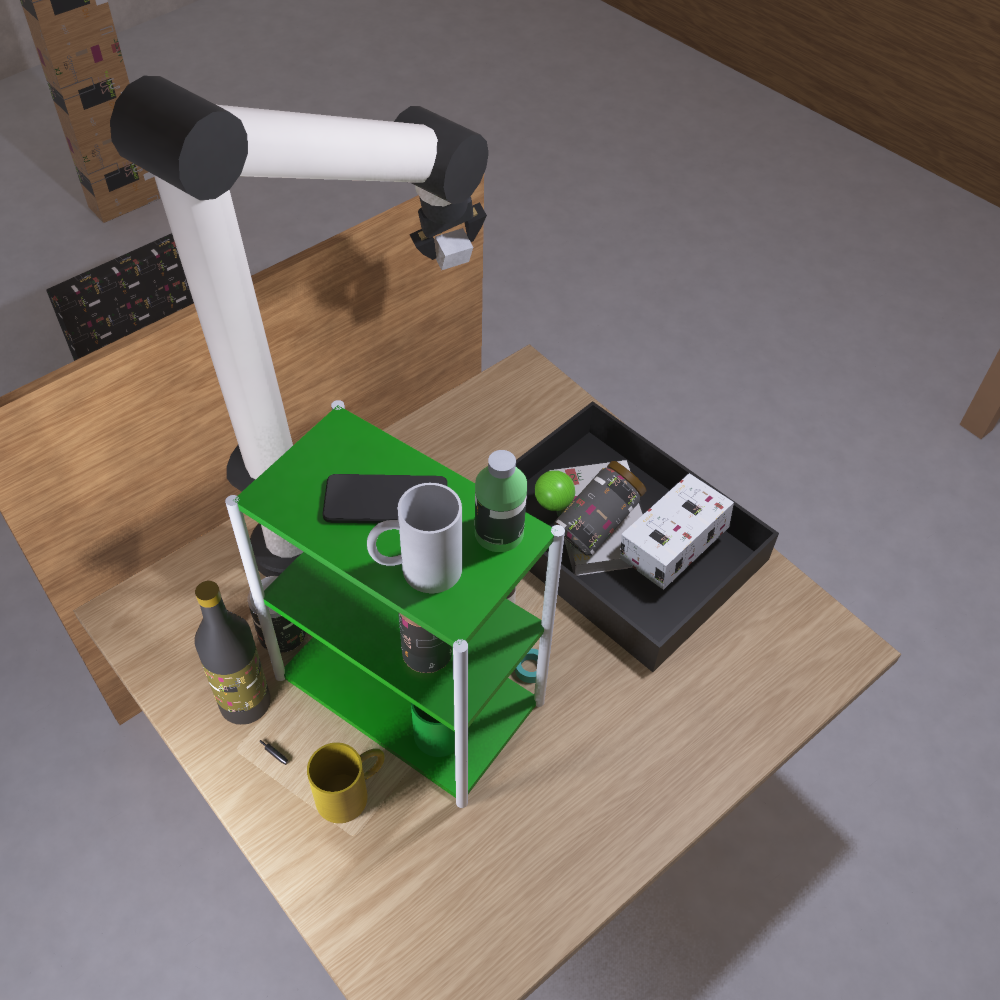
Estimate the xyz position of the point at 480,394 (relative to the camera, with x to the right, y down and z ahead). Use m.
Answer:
(-0.036, -0.195, 2.024)

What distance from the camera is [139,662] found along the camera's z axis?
1.664 m

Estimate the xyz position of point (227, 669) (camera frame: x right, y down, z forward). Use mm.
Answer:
(-368, 229, 1477)

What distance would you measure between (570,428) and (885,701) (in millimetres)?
1015

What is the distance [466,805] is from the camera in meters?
1.535

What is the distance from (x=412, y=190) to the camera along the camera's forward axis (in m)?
3.420

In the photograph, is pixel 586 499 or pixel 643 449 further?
pixel 643 449

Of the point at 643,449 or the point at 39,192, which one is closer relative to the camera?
the point at 643,449

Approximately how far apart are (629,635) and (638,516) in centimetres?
23.7

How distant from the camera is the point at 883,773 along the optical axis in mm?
2260

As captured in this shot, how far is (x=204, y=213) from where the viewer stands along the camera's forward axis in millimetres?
1201

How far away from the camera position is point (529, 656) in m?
1.676

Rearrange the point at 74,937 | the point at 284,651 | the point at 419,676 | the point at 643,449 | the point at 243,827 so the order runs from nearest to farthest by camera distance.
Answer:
the point at 419,676 < the point at 243,827 < the point at 284,651 < the point at 643,449 < the point at 74,937

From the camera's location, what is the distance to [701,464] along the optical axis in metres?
2.761

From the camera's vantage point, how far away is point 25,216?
3297mm

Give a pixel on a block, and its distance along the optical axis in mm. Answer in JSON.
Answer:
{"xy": [452, 249], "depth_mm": 1708}

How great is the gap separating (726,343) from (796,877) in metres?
1.479

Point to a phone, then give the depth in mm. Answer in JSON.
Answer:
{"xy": [368, 496], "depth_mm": 1312}

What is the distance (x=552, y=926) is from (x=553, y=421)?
0.892 m
